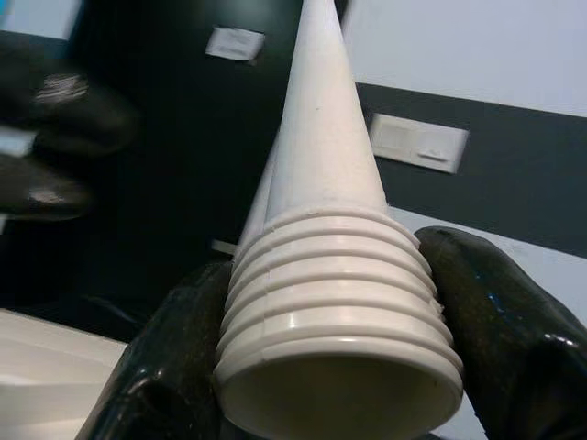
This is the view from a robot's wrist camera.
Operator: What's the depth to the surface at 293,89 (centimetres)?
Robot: 12.0 cm.
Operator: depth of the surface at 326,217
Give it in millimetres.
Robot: 72 mm.
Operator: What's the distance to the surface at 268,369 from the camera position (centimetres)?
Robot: 6.9 cm.
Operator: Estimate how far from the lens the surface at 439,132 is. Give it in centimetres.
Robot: 65.7 cm.
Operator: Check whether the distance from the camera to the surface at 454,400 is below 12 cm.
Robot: Yes.
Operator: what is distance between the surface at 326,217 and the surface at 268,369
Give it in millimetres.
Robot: 31 mm.
